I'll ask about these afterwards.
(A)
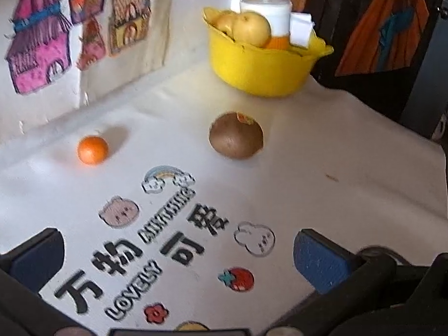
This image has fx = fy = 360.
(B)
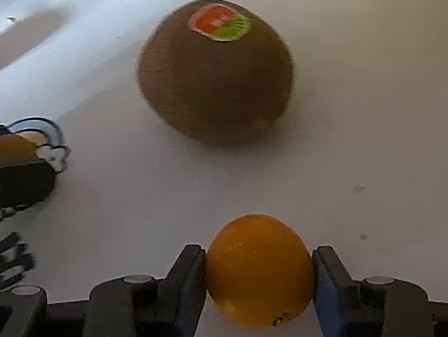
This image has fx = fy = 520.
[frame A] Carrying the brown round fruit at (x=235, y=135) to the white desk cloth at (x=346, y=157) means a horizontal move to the right in the frame.
